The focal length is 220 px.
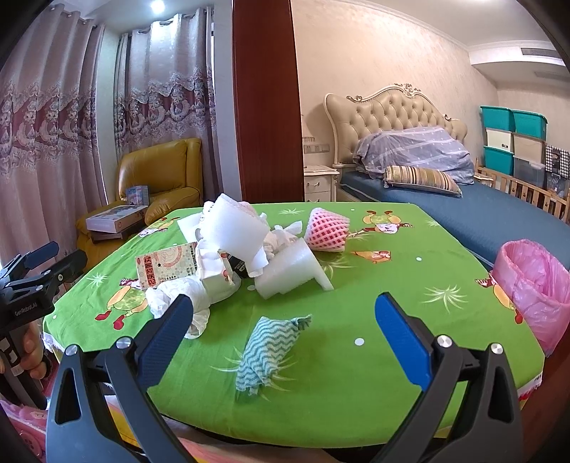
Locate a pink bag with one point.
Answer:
(534,281)

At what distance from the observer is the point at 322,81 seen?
1.775 meters

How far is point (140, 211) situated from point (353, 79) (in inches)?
90.01

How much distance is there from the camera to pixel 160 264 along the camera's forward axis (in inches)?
10.58

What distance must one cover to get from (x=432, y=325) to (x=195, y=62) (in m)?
2.266

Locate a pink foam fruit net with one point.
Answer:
(327,230)

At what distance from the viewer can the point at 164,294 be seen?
224mm

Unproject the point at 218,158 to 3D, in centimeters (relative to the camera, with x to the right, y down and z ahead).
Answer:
(-56.0, -65.6, 175.3)

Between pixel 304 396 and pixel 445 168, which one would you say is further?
pixel 445 168

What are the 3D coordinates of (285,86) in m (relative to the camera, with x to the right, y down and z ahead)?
(0.007, -0.616, 0.767)

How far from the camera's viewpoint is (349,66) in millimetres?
1722

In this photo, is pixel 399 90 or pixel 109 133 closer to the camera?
pixel 109 133

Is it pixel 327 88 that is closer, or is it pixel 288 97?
pixel 288 97

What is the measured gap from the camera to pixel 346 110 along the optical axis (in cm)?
179.8

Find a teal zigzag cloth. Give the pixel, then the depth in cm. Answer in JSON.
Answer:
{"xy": [269, 347], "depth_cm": 17.2}

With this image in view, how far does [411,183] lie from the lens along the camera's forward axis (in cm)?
122.9

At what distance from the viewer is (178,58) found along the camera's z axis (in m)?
1.378

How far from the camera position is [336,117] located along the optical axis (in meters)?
1.821

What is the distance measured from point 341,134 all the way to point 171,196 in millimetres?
1598

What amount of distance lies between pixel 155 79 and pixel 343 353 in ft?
7.860

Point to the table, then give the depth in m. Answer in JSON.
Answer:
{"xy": [356, 392], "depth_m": 0.150}
